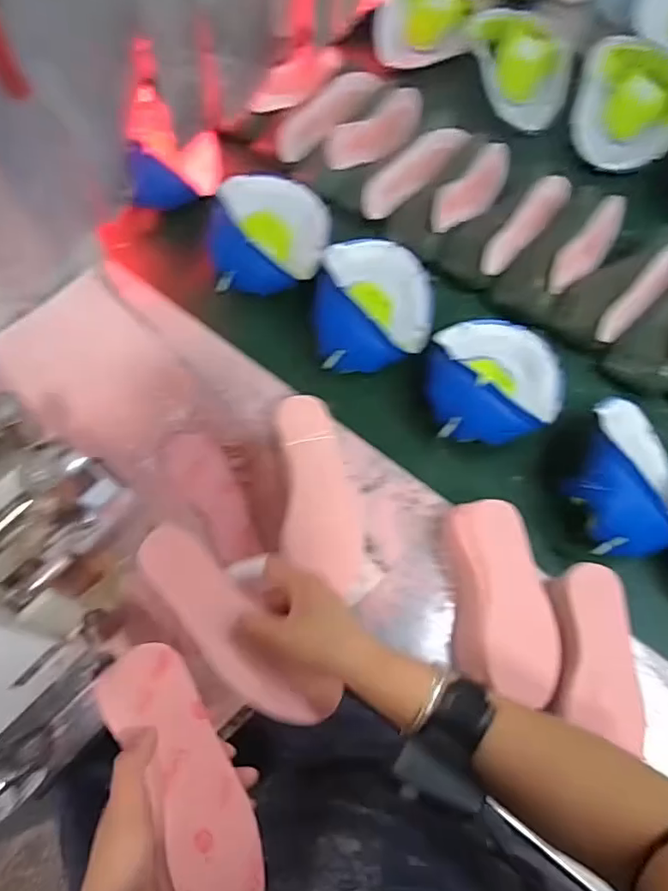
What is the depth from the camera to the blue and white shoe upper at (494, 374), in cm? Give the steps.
Edge pixels: (423, 382), (564, 382)
Physical span across the line of sight ≈ 17.0 cm
Apparent span = 564 - 423 = 141 px
Focal length ≈ 550 px
Distance = focal length * physical span / apparent span = 550 * 17.0 / 141 = 66.3 cm
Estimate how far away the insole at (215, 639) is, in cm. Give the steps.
Edge pixels: (143, 541), (318, 723)
Physical span across the line of sight ≈ 22.0 cm
Apparent span = sqrt((318 - 143)^2 + (723 - 541)^2) = 252 px
Distance = focal length * physical span / apparent span = 550 * 22.0 / 252 = 48.0 cm
